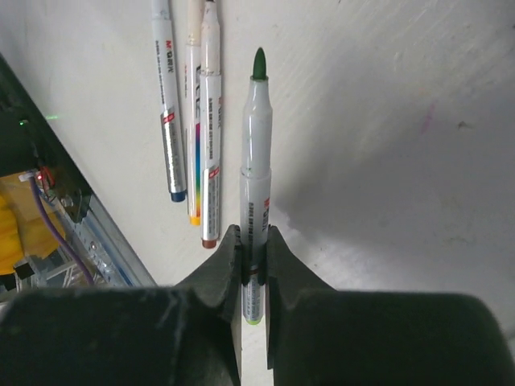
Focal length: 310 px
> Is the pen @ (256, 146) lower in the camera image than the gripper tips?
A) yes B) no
B
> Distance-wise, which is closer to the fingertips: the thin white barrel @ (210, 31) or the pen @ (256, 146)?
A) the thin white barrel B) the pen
B
